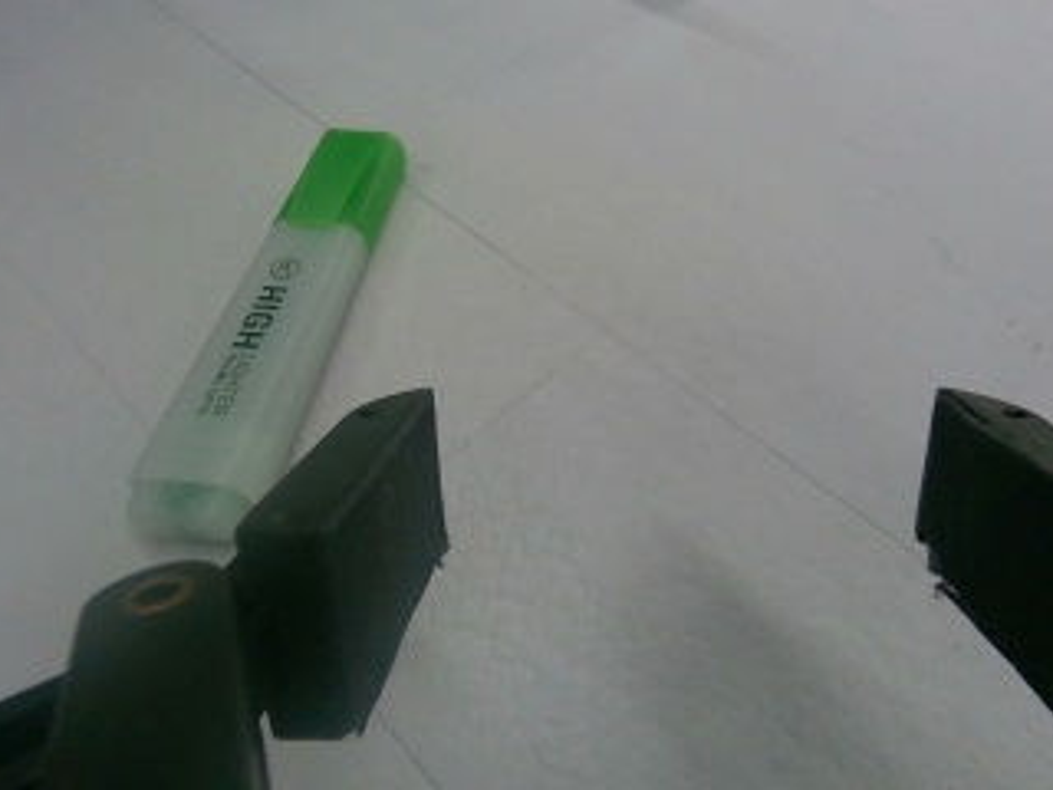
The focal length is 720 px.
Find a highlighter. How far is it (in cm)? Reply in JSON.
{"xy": [274, 337], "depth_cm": 15.6}
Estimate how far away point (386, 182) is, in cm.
19.6
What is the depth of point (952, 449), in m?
0.089
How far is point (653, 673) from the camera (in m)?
0.133
